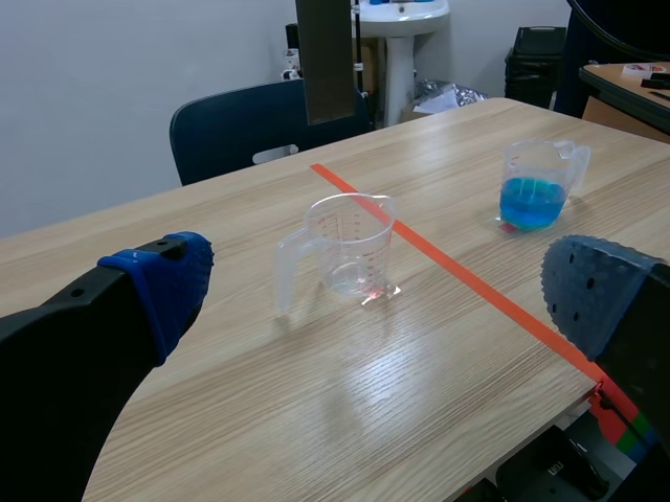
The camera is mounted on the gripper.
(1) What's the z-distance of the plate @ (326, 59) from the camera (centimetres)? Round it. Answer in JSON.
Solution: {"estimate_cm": 29}
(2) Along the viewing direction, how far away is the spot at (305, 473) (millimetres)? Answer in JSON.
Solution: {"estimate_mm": 301}
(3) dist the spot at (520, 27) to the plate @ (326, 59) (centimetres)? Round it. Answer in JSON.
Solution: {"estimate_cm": 259}
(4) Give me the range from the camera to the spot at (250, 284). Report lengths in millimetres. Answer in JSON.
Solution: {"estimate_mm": 473}
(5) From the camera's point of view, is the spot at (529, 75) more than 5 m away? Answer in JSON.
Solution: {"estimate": false}
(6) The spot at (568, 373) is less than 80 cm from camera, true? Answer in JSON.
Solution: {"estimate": true}
